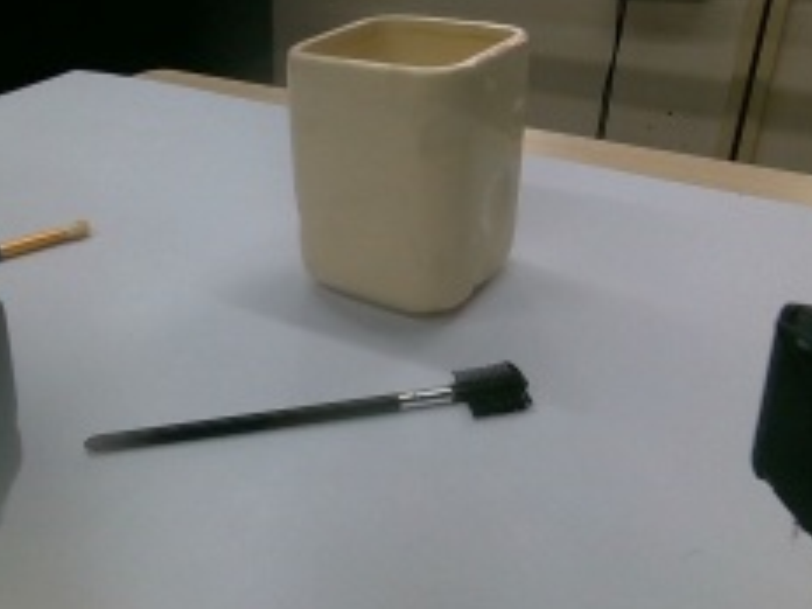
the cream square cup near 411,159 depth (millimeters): 289
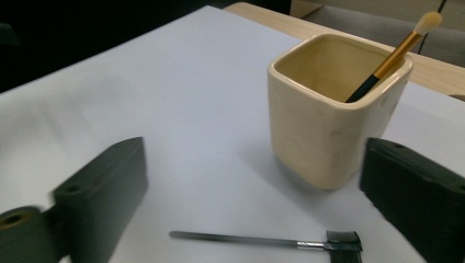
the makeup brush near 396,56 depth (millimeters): 167
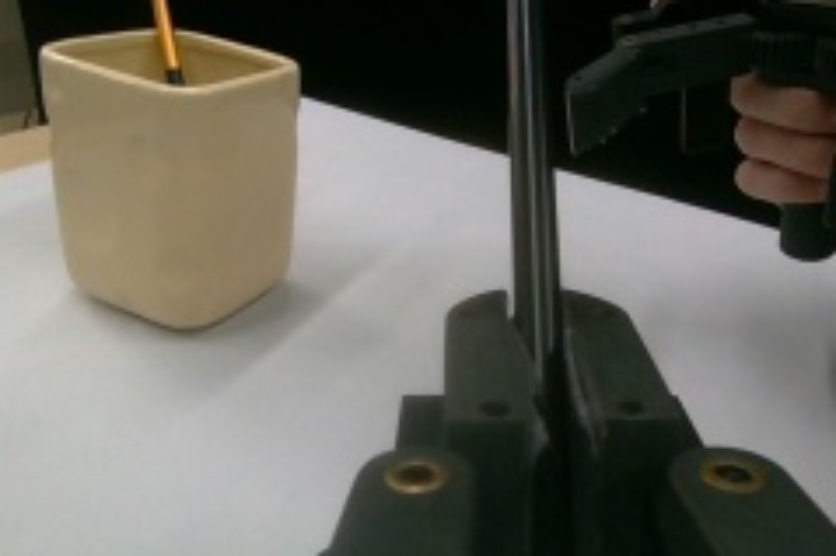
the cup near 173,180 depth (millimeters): 296
